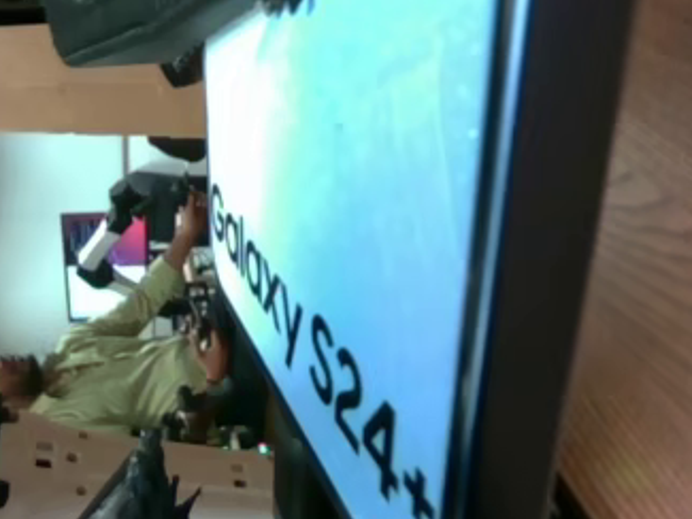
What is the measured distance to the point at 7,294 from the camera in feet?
12.048

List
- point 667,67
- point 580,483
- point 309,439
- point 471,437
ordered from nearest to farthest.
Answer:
point 471,437, point 309,439, point 667,67, point 580,483

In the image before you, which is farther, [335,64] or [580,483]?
[580,483]

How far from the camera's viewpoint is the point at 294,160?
7.2cm

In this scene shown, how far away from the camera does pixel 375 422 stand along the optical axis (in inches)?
2.43

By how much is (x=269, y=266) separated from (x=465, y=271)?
4.5 cm

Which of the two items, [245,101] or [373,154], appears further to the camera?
[245,101]

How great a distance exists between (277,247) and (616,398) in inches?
15.26

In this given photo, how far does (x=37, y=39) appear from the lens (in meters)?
0.780

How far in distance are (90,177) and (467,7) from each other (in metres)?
3.757

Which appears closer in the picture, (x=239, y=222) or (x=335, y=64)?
(x=335, y=64)

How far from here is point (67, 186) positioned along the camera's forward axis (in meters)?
3.518

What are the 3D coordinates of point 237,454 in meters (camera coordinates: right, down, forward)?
(-0.062, 0.110, 0.391)

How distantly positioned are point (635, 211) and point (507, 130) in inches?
15.61

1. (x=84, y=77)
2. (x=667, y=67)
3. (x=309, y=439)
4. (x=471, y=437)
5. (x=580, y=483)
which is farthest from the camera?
(x=84, y=77)

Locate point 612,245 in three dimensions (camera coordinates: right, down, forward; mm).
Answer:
(154, -9, 423)

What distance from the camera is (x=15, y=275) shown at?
3.648m

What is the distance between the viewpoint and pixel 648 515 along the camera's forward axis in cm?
40.4

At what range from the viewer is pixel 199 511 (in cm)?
35.5

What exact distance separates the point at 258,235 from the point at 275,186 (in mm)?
12

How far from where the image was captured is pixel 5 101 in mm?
804

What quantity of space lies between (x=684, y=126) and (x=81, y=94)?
676 millimetres

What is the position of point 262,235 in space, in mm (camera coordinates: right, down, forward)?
(-11, -3, 87)
